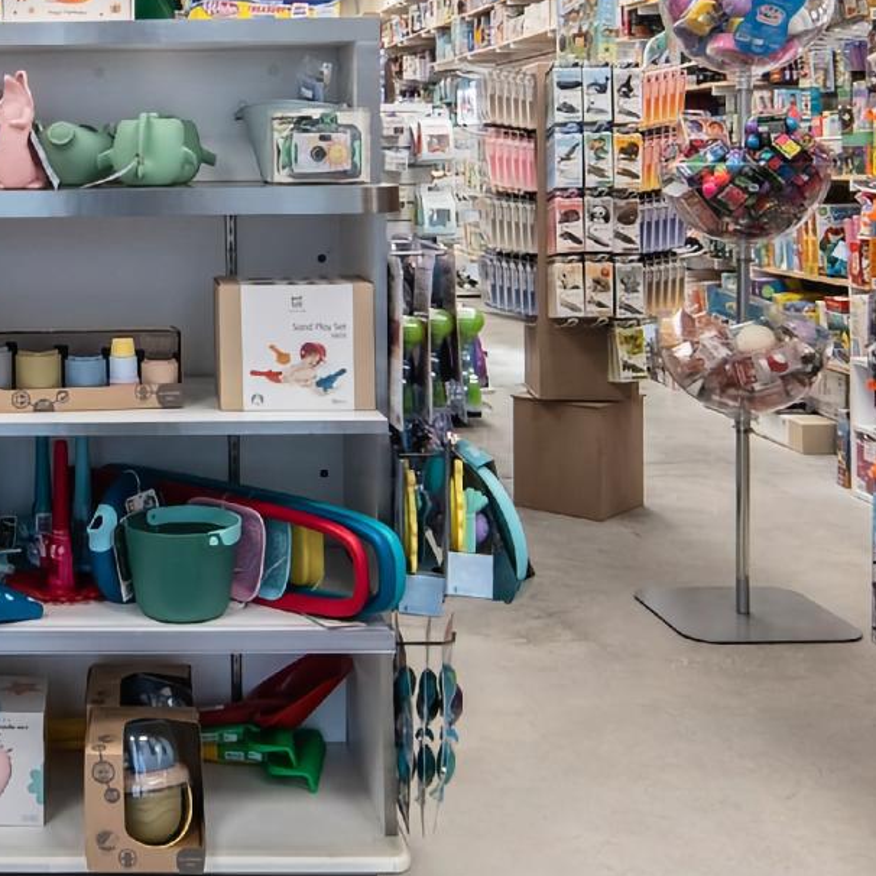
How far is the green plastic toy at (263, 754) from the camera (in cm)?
267.8
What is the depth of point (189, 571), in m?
2.385
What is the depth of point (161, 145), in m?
2.385
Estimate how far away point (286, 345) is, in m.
2.428
